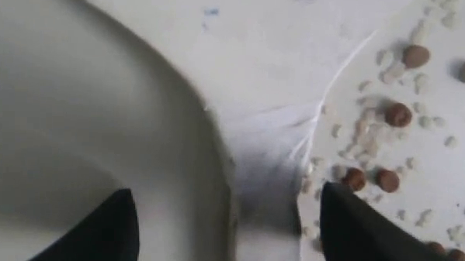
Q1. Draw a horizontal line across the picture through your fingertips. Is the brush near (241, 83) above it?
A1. yes

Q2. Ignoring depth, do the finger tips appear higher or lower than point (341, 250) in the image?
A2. higher

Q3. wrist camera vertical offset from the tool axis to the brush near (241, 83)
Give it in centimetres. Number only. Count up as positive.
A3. 4.2

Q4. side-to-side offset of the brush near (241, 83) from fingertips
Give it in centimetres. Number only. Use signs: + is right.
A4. 0.3

